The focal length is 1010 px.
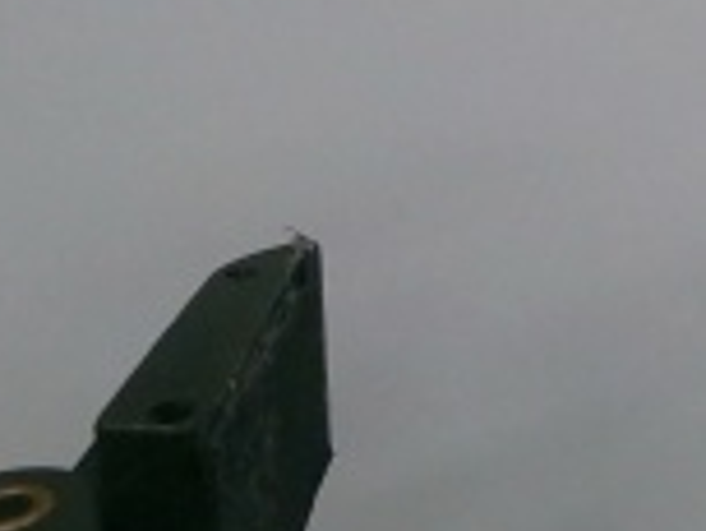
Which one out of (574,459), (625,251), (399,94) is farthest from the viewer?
(399,94)

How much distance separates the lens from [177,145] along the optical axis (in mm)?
209

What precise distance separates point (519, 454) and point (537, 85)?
8.9cm

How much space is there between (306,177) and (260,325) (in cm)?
11.8

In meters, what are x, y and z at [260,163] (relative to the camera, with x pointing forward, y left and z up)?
(0.205, 0.018, 0.020)

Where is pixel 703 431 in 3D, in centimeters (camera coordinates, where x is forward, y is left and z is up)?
(16.4, -6.0, -2.8)

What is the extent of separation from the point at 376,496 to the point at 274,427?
7.9cm

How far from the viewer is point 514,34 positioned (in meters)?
0.227

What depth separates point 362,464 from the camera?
16.4 cm

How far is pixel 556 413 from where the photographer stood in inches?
6.60

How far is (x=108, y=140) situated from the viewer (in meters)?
0.210

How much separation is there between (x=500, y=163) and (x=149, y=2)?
0.302ft

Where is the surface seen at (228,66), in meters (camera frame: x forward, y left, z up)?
(0.222, 0.026, 0.043)

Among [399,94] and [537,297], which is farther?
[399,94]

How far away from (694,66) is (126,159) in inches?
4.90

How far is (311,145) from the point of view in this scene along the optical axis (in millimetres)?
207

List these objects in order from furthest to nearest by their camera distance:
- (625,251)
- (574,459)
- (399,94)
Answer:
(399,94)
(625,251)
(574,459)

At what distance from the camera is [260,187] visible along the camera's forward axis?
0.201 meters

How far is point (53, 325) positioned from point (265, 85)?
0.227ft

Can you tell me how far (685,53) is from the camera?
0.728ft

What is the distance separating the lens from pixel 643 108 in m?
0.211

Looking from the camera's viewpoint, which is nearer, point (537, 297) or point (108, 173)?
point (537, 297)
